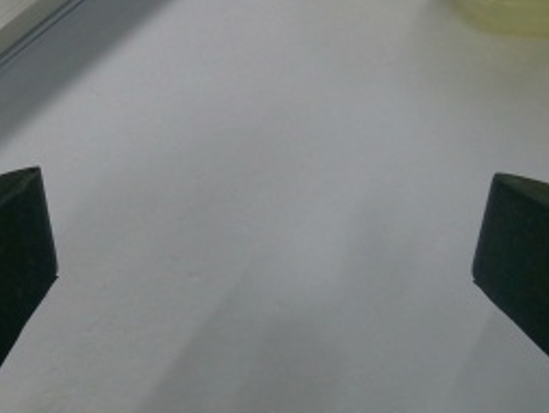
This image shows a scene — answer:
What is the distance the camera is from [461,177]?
0.537ft

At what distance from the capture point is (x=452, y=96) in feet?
0.596

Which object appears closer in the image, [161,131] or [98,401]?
[98,401]

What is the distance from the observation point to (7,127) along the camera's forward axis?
190 mm

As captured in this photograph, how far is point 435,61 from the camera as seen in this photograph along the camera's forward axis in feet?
0.626

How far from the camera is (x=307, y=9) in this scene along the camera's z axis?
21.2 cm

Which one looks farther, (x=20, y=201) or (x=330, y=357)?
(x=330, y=357)

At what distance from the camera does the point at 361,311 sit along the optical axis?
14.2 cm

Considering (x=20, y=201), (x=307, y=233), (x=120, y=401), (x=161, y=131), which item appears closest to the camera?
(x=20, y=201)

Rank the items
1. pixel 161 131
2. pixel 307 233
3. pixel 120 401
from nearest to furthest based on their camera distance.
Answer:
pixel 120 401
pixel 307 233
pixel 161 131

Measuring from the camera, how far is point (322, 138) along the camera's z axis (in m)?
0.176

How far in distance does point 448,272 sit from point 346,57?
0.097 meters

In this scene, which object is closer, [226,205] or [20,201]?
[20,201]

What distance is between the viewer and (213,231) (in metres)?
0.159

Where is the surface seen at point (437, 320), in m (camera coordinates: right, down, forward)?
(0.046, 0.033, 0.140)

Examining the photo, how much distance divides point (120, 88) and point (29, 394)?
124 millimetres

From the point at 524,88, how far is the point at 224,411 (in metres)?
0.154

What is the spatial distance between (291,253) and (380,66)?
89 millimetres

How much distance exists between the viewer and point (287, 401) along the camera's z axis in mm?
131

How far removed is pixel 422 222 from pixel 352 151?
0.117 ft

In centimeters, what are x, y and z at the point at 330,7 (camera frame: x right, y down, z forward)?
(2.5, -8.9, 21.2)

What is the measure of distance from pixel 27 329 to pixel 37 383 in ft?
0.061

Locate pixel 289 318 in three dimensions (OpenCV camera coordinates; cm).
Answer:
(0.4, 3.3, 14.3)
